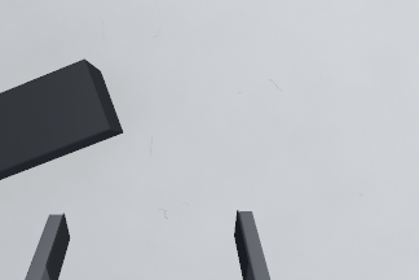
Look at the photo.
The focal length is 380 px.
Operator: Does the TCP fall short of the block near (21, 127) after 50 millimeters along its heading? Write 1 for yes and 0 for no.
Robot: 0
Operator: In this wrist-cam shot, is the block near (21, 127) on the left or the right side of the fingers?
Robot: Going by the photo, left.
